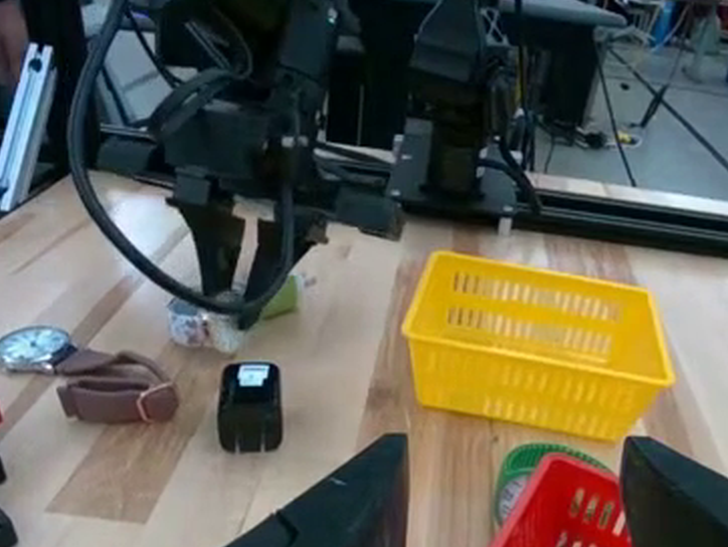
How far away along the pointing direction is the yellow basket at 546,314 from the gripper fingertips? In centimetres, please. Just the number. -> 33.5
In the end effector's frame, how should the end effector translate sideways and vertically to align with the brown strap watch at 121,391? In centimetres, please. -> 18.8 left and 8.6 down
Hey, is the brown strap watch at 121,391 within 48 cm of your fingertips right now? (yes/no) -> Yes.
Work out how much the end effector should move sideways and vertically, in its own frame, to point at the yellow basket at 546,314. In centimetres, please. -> 5.3 right and 8.0 down
